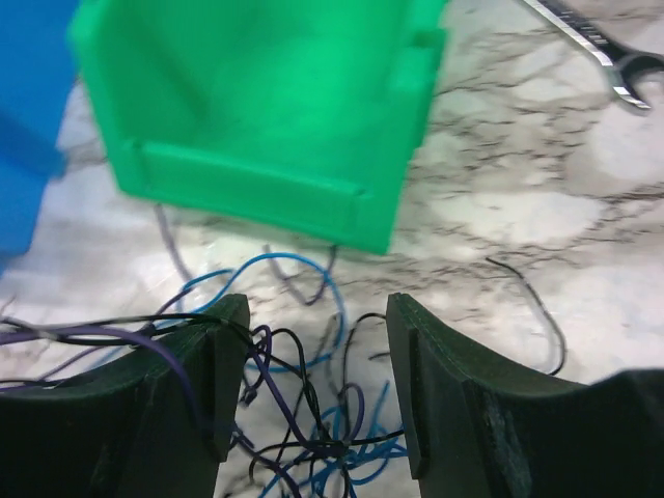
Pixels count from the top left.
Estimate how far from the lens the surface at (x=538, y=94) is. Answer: 197 mm.
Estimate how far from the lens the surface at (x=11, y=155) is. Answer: 188 mm.
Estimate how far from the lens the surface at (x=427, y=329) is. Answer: 104 mm.
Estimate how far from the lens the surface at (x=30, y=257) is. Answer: 208 mm.
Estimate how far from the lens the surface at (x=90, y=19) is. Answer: 136 mm.
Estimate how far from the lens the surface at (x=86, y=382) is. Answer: 71 mm.
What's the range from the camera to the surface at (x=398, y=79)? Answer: 119 mm.
